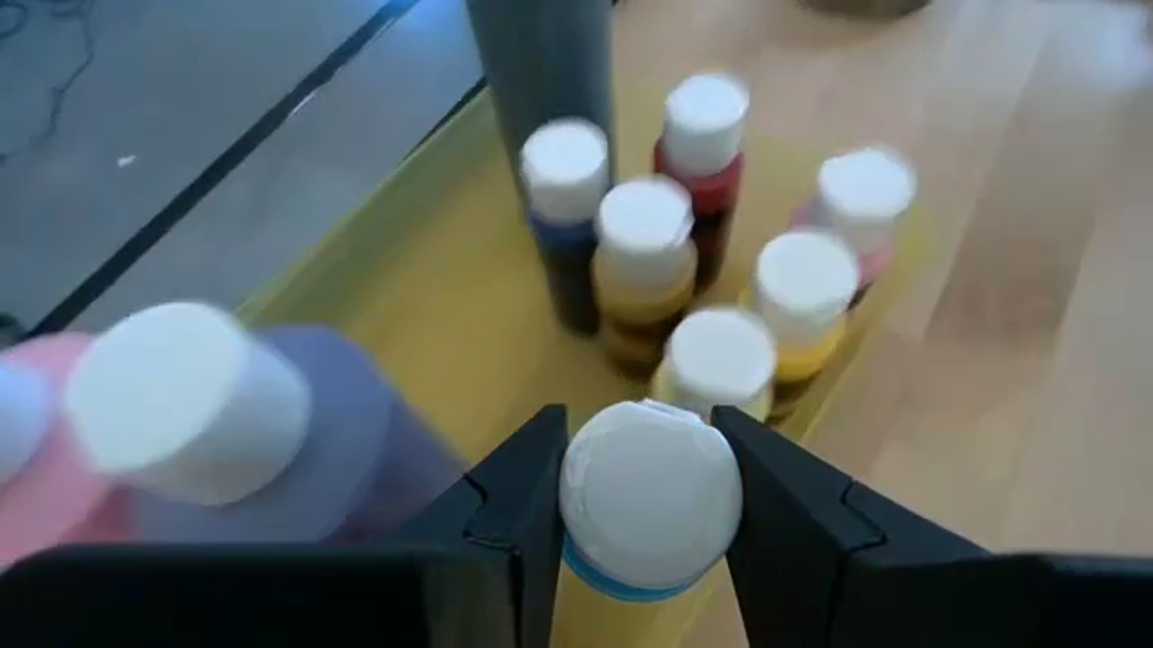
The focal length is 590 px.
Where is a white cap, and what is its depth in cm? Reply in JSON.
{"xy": [186, 395], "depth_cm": 8.3}
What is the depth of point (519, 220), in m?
0.299
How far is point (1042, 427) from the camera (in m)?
0.231
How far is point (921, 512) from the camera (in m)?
0.220
